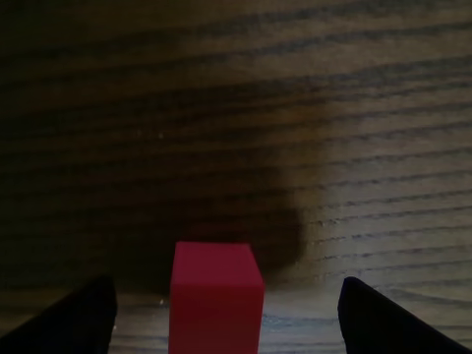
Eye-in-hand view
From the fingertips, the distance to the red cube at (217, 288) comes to 1.8 centimeters.
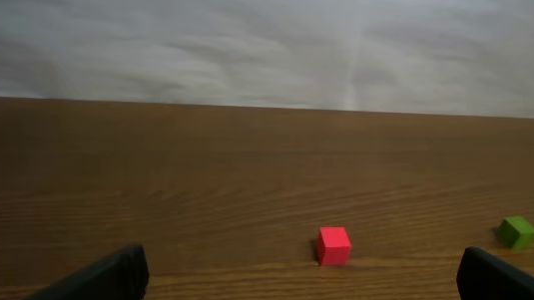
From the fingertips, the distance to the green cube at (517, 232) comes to 37.6 centimeters.
